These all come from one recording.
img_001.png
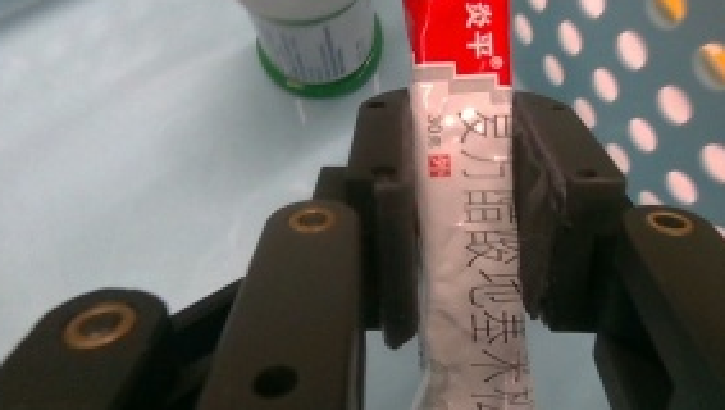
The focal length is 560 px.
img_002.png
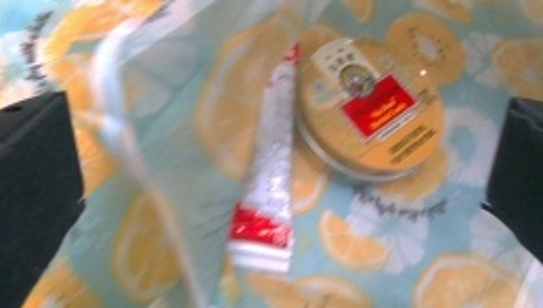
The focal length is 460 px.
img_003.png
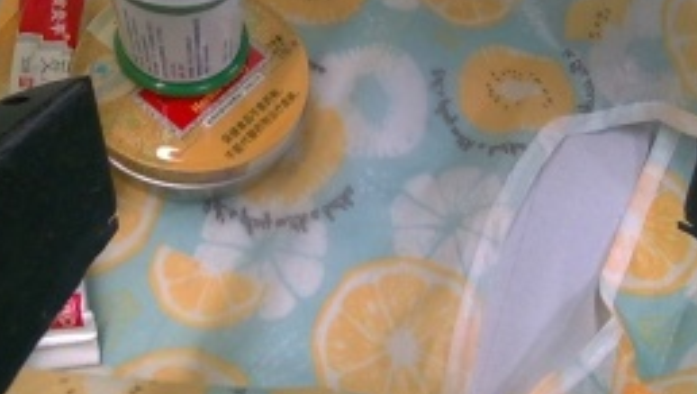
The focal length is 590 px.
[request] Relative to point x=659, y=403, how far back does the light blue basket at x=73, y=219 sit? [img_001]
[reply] 105 millimeters
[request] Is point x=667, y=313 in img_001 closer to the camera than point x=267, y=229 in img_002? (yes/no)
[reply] yes
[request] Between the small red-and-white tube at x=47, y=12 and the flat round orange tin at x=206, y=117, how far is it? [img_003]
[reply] 63 millimeters
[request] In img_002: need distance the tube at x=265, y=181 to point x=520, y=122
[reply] 116 millimeters
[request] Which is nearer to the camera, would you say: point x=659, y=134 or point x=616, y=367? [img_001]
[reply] point x=616, y=367
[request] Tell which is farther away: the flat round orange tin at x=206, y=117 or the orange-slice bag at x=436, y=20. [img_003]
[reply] the orange-slice bag
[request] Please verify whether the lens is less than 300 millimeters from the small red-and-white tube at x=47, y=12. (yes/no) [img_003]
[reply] yes
